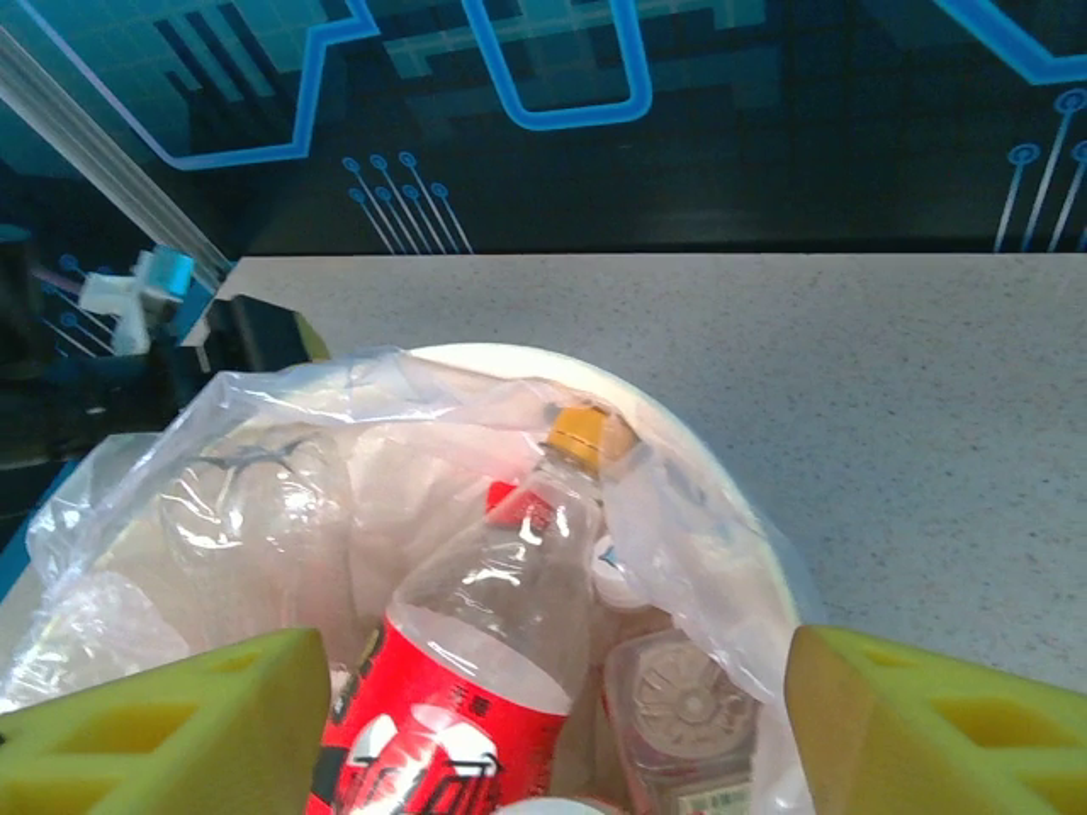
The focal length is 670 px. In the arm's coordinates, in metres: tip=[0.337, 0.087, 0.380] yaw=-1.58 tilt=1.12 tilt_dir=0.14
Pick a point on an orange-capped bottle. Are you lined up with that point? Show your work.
Orange-capped bottle: pixel (586, 435)
Spot straight below the gripper: (703, 795)
Error right in the picture ≈ -0.016 m
Error up in the picture ≈ 0.100 m
Picture right, in the arm's axes = (cos(yaw), sin(yaw)) = (cos(-1.58), sin(-1.58)) = (-0.009, -1.000)
Picture up, in the arm's axes = (-sin(yaw), cos(yaw)) = (1.000, -0.009)
Move = error right * picture right + error up * picture up = -0.016 * (-0.009, -1.000) + 0.100 * (1.000, -0.009) = (0.100, 0.015) m
Target = tip + move = (0.337, 0.087) + (0.100, 0.015) = (0.437, 0.102) m
Length of the move = sqrt(0.100^2 + 0.015^2) = 0.101 m
Lined up (within 0.02 m)? 0.101 >= 0.02, so no
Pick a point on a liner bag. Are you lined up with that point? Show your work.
Liner bag: pixel (323, 408)
Spot straight below the gripper: (703, 795)
Error right in the picture ≈ -0.104 m
Error up in the picture ≈ 0.114 m
Picture right, in the arm's axes = (cos(yaw), sin(yaw)) = (cos(-1.58), sin(-1.58)) = (-0.009, -1.000)
Picture up, in the arm's axes = (-sin(yaw), cos(yaw)) = (1.000, -0.009)
Move = error right * picture right + error up * picture up = -0.104 * (-0.009, -1.000) + 0.114 * (1.000, -0.009) = (0.115, 0.103) m
Target = tip + move = (0.337, 0.087) + (0.115, 0.103) = (0.452, 0.190) m
Length of the move = sqrt(0.115^2 + 0.103^2) = 0.154 m
Lined up (within 0.02 m)? 0.154 >= 0.02, so no
